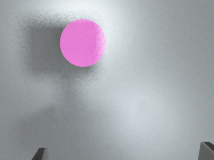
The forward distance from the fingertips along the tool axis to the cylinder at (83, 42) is 75 millimeters.
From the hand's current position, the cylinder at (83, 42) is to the left.
